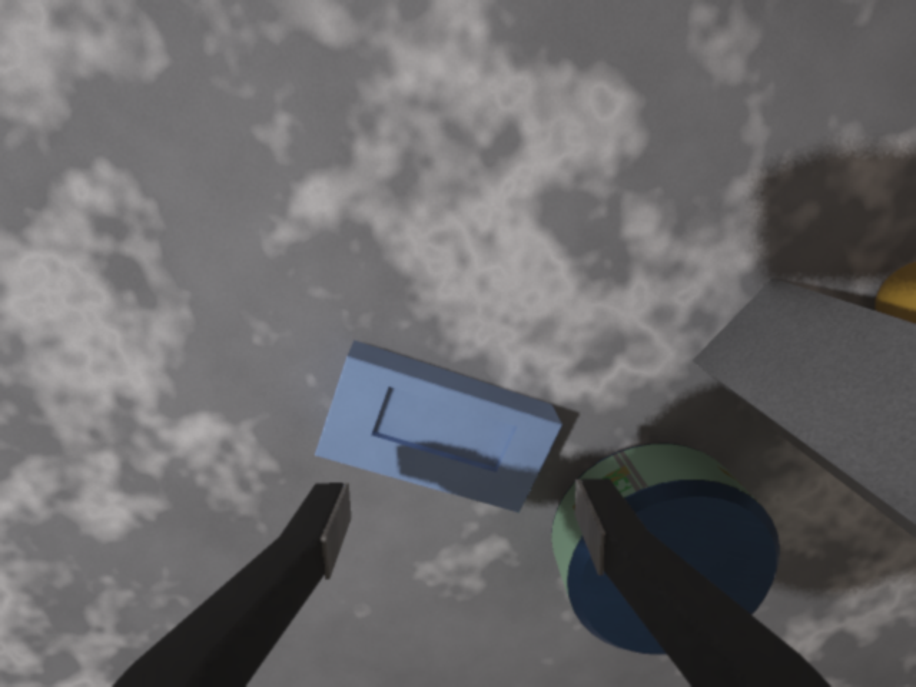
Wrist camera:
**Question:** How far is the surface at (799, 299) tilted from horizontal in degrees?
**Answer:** 90

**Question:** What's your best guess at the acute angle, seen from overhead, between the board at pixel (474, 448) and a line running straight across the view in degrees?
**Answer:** 21

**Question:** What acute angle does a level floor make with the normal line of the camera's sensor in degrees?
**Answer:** 71

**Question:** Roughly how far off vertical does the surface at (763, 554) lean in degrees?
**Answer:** 90

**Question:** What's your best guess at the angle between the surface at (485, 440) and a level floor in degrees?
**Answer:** 0

